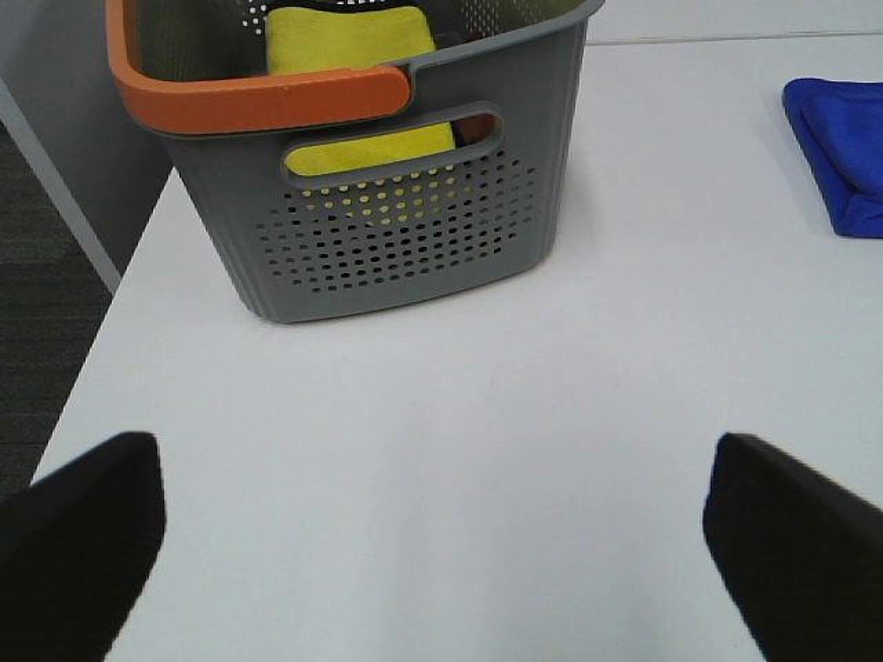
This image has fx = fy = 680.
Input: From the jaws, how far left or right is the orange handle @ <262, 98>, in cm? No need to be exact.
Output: 8 cm to the left
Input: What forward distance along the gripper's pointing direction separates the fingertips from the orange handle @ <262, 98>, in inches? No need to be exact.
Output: 9 in
